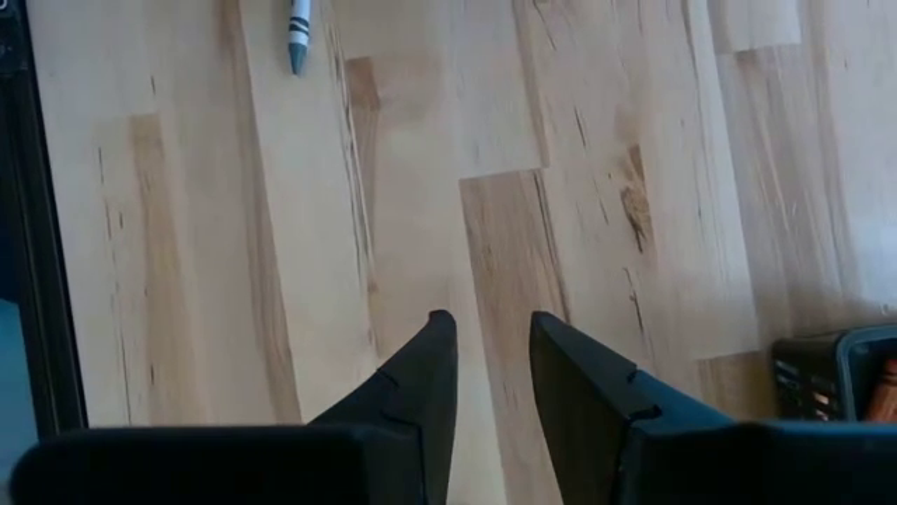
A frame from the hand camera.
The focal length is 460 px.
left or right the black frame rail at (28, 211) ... left
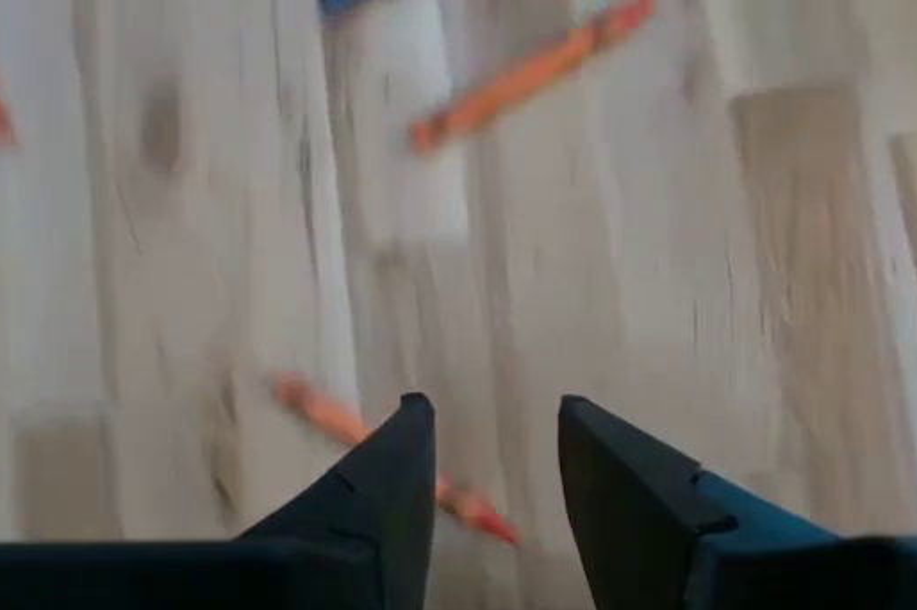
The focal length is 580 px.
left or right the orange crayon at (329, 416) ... left
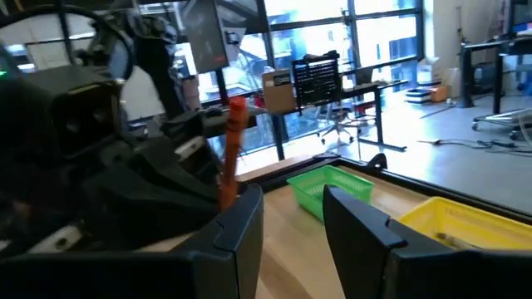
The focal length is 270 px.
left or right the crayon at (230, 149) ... left
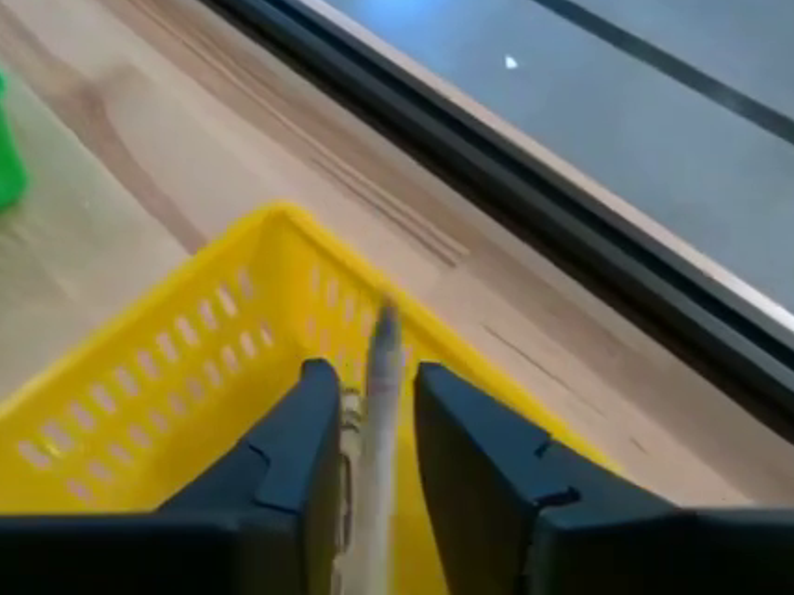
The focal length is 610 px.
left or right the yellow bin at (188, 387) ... left
